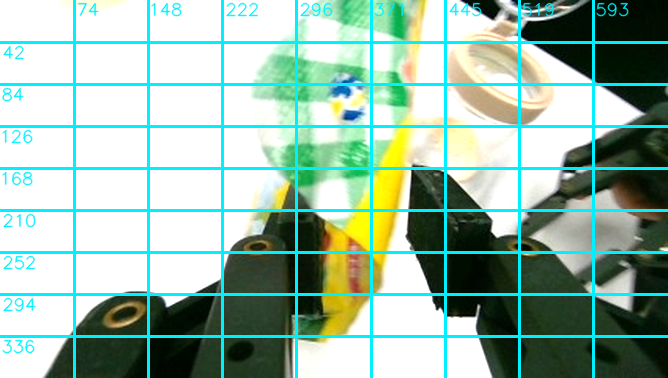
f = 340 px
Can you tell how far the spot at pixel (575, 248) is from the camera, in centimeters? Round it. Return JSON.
{"answer_cm": 30}
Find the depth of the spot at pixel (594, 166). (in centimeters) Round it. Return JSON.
{"answer_cm": 23}
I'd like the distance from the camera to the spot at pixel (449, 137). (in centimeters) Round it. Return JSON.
{"answer_cm": 26}
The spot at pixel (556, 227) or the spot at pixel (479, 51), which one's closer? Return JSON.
{"answer": "spot at pixel (479, 51)"}
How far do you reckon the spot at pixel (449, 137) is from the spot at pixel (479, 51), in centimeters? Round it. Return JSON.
{"answer_cm": 7}
